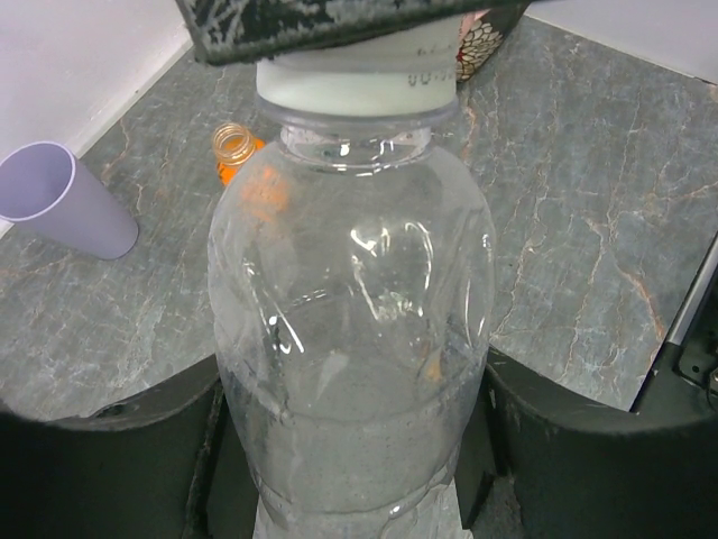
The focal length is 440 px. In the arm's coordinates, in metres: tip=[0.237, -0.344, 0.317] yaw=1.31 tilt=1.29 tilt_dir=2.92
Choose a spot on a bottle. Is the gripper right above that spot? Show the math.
Bottle: at (352, 233)
Going straight down, the gripper lands at: (360, 325)
Gap right in the image: about 0.010 m
Gap up in the image: about -0.010 m (measured parallel to the ground, though from here the point appears above the landing spot)
Image right, in the arm's axes = (cos(yaw), sin(yaw)) = (cos(1.31), sin(1.31)) = (0.258, 0.966)
Image up, in the arm's axes = (-sin(yaw), cos(yaw)) = (-0.966, 0.258)
Move = gap right * image right + gap up * image up = 0.010 * (0.258, 0.966) + (-0.010) * (-0.966, 0.258) = (0.012, 0.007) m
New position = tip + move = (0.237, -0.344) + (0.012, 0.007) = (0.249, -0.337) m
Length of the move = sqrt(0.012^2 + 0.007^2) = 0.014 m
Lined up (within 0.02 m)? 0.014 < 0.02, so yes
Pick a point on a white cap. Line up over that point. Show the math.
White cap: at (397, 73)
Going straight down, the gripper lands at: (360, 325)
Gap right in the image: about 0.018 m
Gap up in the image: about 0.009 m
Image right, in the arm's axes = (cos(yaw), sin(yaw)) = (cos(1.31), sin(1.31)) = (0.258, 0.966)
Image up, in the arm's axes = (-sin(yaw), cos(yaw)) = (-0.966, 0.258)
Move = gap right * image right + gap up * image up = 0.018 * (0.258, 0.966) + 0.009 * (-0.966, 0.258) = (-0.004, 0.020) m
New position = tip + move = (0.237, -0.344) + (-0.004, 0.020) = (0.233, -0.324) m
Length of the move = sqrt((-0.004)^2 + 0.020^2) = 0.02040 m
Already lined up (within 0.02 m)? 0.02040 >= 0.02, so no
